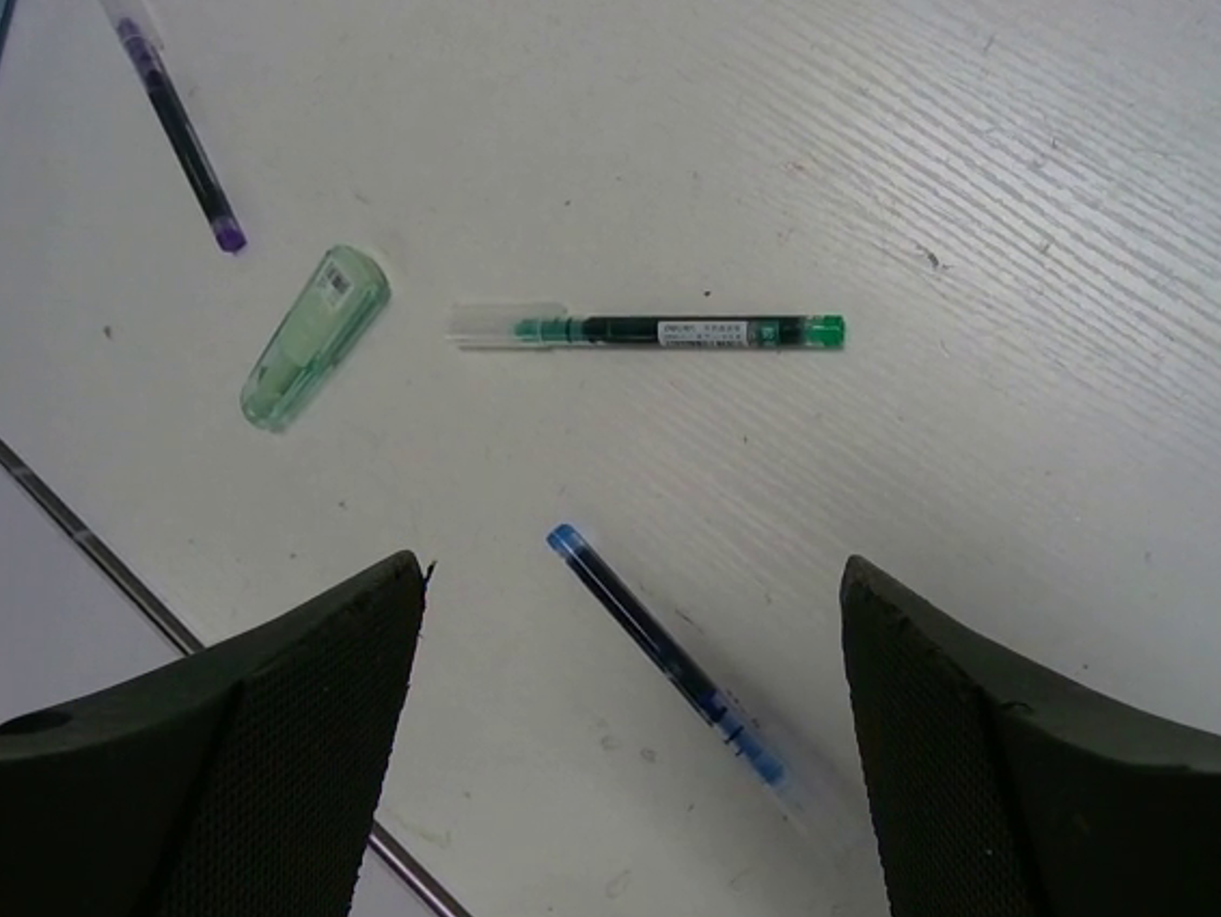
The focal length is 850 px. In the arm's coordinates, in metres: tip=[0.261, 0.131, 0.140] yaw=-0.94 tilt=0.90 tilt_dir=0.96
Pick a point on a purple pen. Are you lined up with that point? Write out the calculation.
Purple pen: at (115, 3)
Spot straight below the gripper: (798, 514)
Gap right in the image ~ -0.307 m
Gap up in the image ~ 0.212 m
Image right, in the arm's axes = (cos(yaw), sin(yaw)) = (cos(-0.94), sin(-0.94)) = (0.590, -0.808)
Image up, in the arm's axes = (-sin(yaw), cos(yaw)) = (0.808, 0.590)
Move = gap right * image right + gap up * image up = -0.307 * (0.590, -0.808) + 0.212 * (0.808, 0.590) = (-0.010, 0.373) m
New position = tip + move = (0.261, 0.131) + (-0.010, 0.373) = (0.251, 0.504) m
Distance to move = sqrt((-0.010)**2 + 0.373**2) = 0.373 m
Lined up (within 0.02 m)? 0.373 >= 0.02, so no
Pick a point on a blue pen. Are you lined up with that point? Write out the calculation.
Blue pen: at (656, 644)
Spot straight below the gripper: (798, 514)
Gap right in the image ~ -0.047 m
Gap up in the image ~ -0.046 m
Image right, in the arm's axes = (cos(yaw), sin(yaw)) = (cos(-0.94), sin(-0.94)) = (0.590, -0.808)
Image up, in the arm's axes = (-sin(yaw), cos(yaw)) = (0.808, 0.590)
Move = gap right * image right + gap up * image up = -0.047 * (0.590, -0.808) + (-0.046) * (0.808, 0.590) = (-0.065, 0.011) m
New position = tip + move = (0.261, 0.131) + (-0.065, 0.011) = (0.196, 0.142) m
Distance to move = sqrt((-0.065)**2 + 0.011**2) = 0.066 m
Lined up (within 0.02 m)? 0.066 >= 0.02, so no
